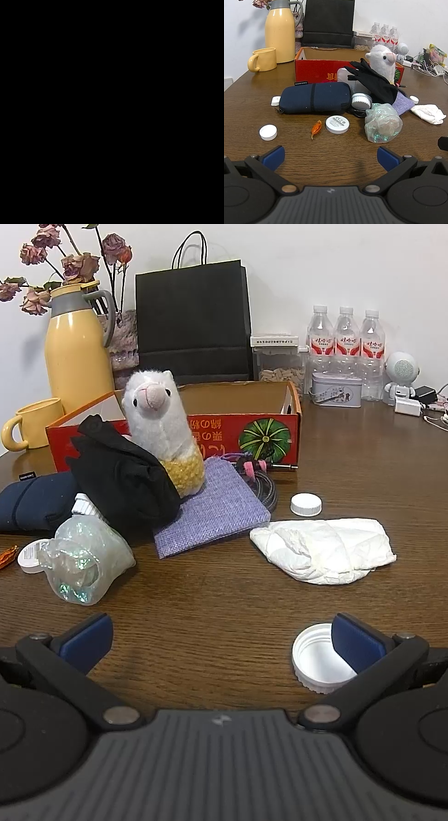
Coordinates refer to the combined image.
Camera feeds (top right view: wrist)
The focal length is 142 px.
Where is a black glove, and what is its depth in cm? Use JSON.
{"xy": [373, 81], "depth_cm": 25.1}
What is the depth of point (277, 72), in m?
0.471
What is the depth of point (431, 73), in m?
0.696
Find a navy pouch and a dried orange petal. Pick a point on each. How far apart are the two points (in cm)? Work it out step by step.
Navy pouch: at (315, 97), depth: about 25.9 cm
Dried orange petal: at (316, 128), depth: about 23.0 cm
Gap across the image: about 5.5 cm
Depth gap = 25.9 - 23.0 = 2.9 cm
Straight-line distance = sqrt(gap across the image^2 + depth gap^2) = sqrt(5.5^2 + 2.9^2) = 6.2 cm
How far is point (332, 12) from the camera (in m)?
0.585
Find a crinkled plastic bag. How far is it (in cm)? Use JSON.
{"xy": [383, 124], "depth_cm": 19.9}
